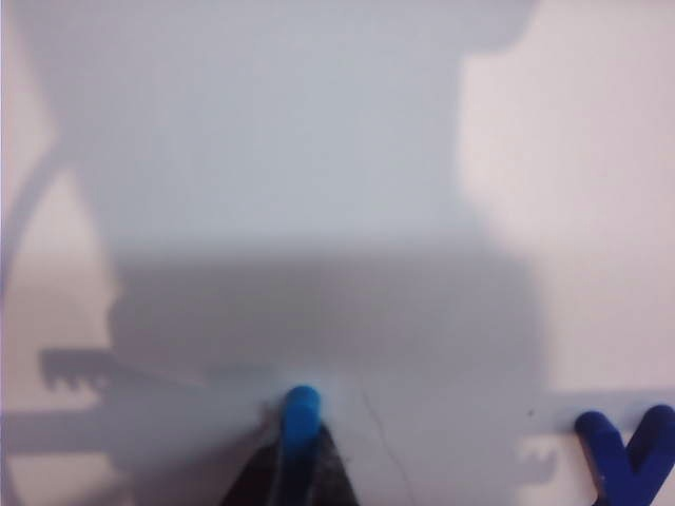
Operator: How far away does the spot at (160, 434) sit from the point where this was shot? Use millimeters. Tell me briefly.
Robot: The distance between the lens and the spot at (160, 434) is 100 millimetres.
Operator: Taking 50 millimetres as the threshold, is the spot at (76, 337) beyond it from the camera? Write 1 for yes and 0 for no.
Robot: 1
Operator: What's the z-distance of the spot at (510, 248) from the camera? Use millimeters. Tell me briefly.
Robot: The distance from the camera to the spot at (510, 248) is 93 millimetres.
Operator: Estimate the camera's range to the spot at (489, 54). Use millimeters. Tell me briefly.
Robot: In camera coordinates, the spot at (489, 54) has a depth of 82 millimetres.
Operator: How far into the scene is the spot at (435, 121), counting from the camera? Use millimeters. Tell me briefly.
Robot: The distance between the lens and the spot at (435, 121) is 84 millimetres.
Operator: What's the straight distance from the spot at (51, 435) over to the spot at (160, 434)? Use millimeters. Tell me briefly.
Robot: The distance separating the spot at (51, 435) and the spot at (160, 434) is roughly 22 millimetres.
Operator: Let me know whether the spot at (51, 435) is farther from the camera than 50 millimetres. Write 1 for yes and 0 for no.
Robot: 1
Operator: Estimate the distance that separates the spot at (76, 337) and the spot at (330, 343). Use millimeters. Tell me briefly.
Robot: Going straight from the spot at (76, 337) to the spot at (330, 343) covers 48 millimetres.
